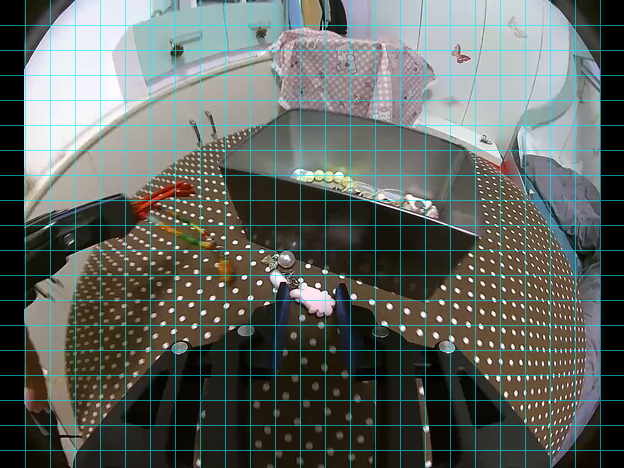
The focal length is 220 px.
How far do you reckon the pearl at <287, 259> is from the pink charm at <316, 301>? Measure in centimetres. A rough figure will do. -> 4
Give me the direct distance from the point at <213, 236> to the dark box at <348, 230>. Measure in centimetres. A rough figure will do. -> 11
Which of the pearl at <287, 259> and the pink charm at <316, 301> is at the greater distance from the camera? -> pearl
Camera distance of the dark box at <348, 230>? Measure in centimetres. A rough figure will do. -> 11
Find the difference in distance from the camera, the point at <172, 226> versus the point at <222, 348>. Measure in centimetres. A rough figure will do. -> 11
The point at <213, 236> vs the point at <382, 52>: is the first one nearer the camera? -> yes
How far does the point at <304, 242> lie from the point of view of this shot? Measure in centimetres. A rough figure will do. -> 13
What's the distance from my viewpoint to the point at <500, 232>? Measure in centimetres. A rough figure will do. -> 16
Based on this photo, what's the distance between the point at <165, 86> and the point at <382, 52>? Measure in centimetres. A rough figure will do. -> 75
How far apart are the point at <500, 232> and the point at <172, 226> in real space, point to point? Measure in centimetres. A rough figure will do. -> 31
